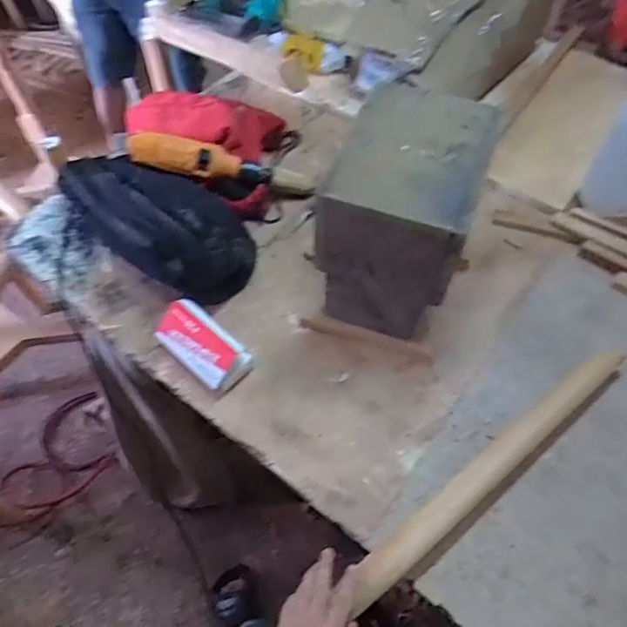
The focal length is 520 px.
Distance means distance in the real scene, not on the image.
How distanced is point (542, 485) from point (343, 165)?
1.536 feet

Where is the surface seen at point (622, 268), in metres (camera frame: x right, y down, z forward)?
(0.495, -0.072, 0.828)

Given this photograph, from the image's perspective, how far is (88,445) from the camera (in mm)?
1438

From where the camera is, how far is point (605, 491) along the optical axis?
2.124 ft

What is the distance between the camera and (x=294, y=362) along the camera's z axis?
751mm

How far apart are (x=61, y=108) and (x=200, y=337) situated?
83.64 inches

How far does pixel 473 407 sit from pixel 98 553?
1075 mm

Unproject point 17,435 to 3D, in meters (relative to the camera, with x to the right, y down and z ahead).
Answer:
(-0.872, 0.361, 1.521)

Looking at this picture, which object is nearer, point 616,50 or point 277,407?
point 277,407

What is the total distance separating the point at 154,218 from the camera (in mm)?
712

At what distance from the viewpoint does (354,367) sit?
75.3 centimetres

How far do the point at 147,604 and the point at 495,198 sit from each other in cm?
123.0

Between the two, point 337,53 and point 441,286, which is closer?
point 441,286

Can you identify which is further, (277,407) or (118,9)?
(118,9)

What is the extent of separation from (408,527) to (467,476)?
103mm

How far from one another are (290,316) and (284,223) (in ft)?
0.647

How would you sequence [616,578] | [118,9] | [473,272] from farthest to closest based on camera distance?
[118,9]
[473,272]
[616,578]

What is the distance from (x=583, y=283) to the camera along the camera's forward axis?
79.8 centimetres

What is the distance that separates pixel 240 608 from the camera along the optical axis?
1216mm

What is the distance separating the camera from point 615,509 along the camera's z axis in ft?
2.097

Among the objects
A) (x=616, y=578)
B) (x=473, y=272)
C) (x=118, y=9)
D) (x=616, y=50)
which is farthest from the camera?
(x=118, y=9)

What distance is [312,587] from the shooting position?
575 mm

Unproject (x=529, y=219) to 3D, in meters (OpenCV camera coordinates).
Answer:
(0.376, -0.163, 0.895)
